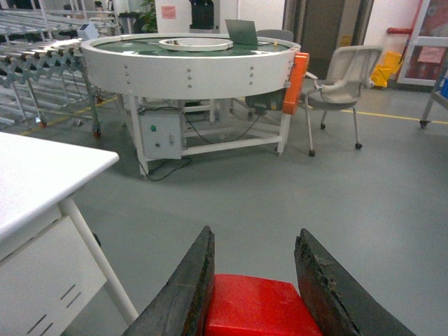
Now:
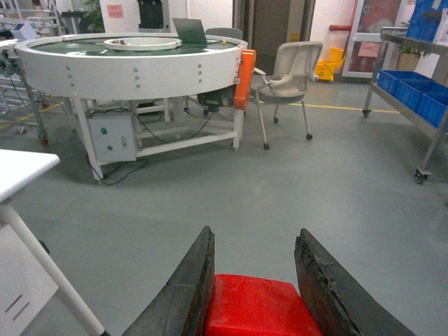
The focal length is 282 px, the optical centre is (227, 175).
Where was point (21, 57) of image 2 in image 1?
[85, 55]
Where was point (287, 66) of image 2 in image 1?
[342, 71]
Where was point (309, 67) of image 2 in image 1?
[366, 73]
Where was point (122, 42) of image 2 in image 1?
[175, 42]
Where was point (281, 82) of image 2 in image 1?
[334, 88]
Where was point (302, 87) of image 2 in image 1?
[356, 93]
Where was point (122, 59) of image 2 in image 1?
[176, 59]
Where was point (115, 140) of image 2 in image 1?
[163, 137]
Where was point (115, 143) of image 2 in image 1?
[163, 141]
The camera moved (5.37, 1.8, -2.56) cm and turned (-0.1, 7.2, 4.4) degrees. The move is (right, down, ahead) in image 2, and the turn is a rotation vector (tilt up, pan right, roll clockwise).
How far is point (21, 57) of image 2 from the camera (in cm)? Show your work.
In image 1: (85, 55)
Lens distortion: small
Without the rotation = (85, 55) rotated by (0.1, -7.2, -4.4) degrees = (27, 59)
Disparity in x = 27 − 21 = 6 px, too small to triangulate
Estimated depth ≈ 170.2 cm
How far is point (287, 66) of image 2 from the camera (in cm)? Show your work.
In image 1: (342, 71)
Lens distortion: small
Without the rotation = (342, 71) rotated by (0.1, -7.2, -4.4) degrees = (295, 68)
Disparity in x = 295 − 287 = 8 px, too small to triangulate
Estimated depth ≈ 219.4 cm
